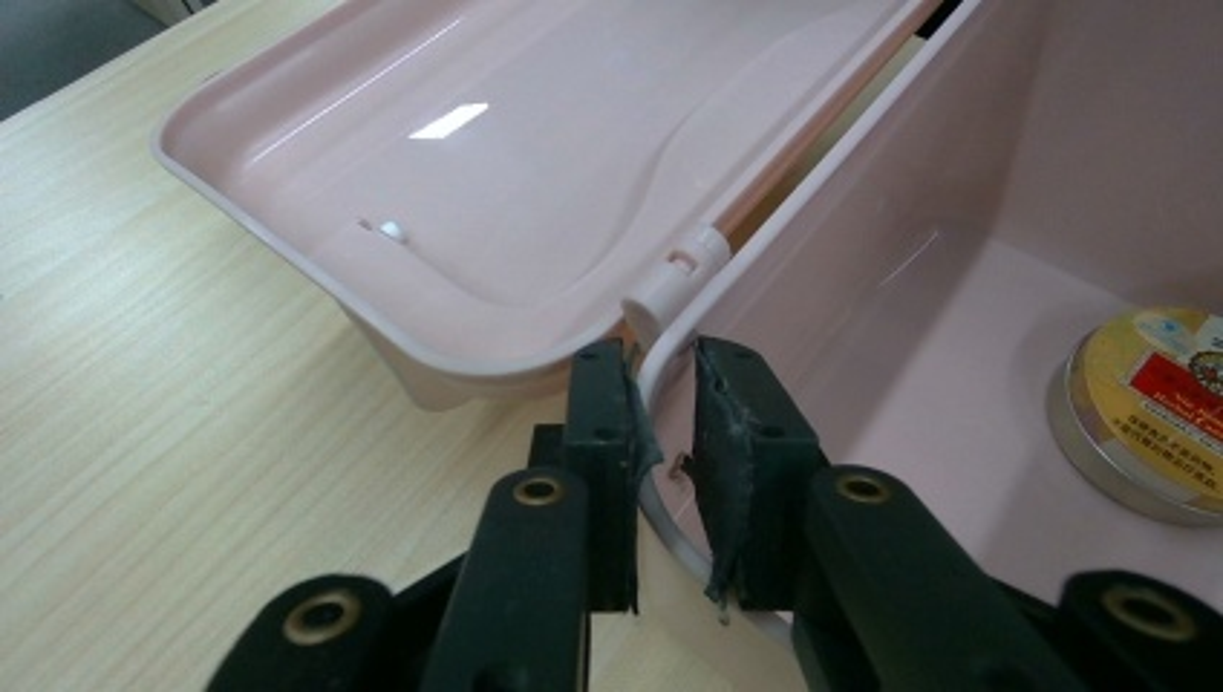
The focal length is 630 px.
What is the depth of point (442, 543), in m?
0.215
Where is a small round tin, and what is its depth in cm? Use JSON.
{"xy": [1135, 396], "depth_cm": 21.3}
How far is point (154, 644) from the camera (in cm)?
20.2
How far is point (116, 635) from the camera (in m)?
0.204
